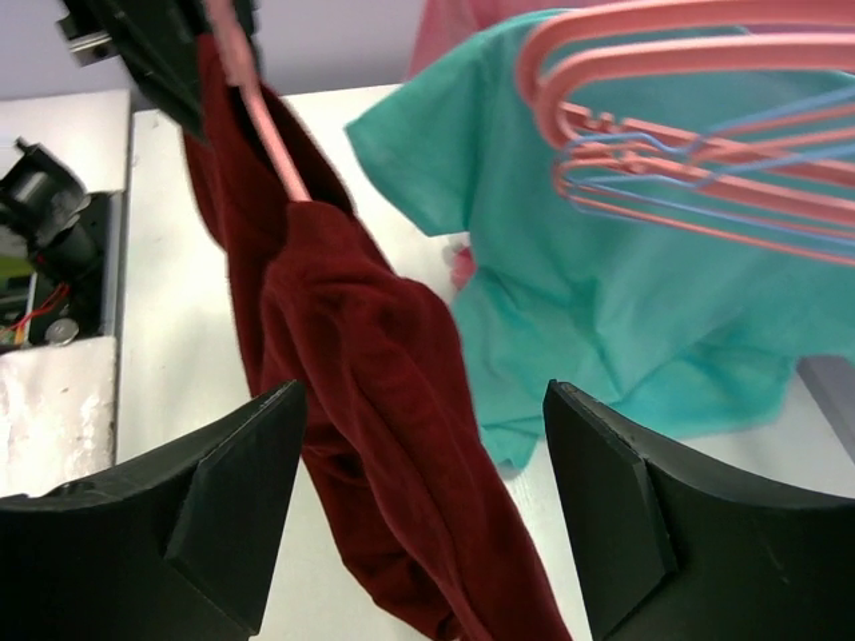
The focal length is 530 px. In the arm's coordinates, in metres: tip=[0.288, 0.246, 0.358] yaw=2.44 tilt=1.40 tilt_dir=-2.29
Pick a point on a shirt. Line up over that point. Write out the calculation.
Shirt: at (376, 402)
Where the gripper would land: (421, 401)
Gap right in the picture ≈ -0.013 m
Gap up in the picture ≈ 0.000 m
Picture right, in the arm's axes = (cos(yaw), sin(yaw)) = (cos(2.44), sin(2.44)) = (-0.764, 0.645)
Picture up, in the arm's axes = (-sin(yaw), cos(yaw)) = (-0.645, -0.764)
Move = gap right × picture right + gap up × picture up = -0.013 × (-0.764, 0.645) + 0.000 × (-0.645, -0.764) = (0.010, -0.008) m
Goal = tip + move = (0.288, 0.246) + (0.010, -0.008) = (0.298, 0.238) m
Distance to move = √(0.010² + (-0.008)²) = 0.013 m
Lined up before moving (within 0.02 m)? 0.013 < 0.02, so yes
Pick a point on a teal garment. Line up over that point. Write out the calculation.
Teal garment: at (600, 293)
Where the gripper would land: (421, 401)
Gap right in the picture ≈ 0.174 m
Gap up in the picture ≈ 0.200 m
Picture right, in the arm's axes = (cos(yaw), sin(yaw)) = (cos(2.44), sin(2.44)) = (-0.764, 0.645)
Picture up, in the arm's axes = (-sin(yaw), cos(yaw)) = (-0.645, -0.764)
Move = gap right × picture right + gap up × picture up = 0.174 × (-0.764, 0.645) + 0.200 × (-0.645, -0.764) = (-0.262, -0.041) m
Goal = tip + move = (0.288, 0.246) + (-0.262, -0.041) = (0.026, 0.205) m
Distance to move = √((-0.262)² + (-0.041)²) = 0.265 m
Lined up before moving (within 0.02 m)? 0.265 ≥ 0.02, so no
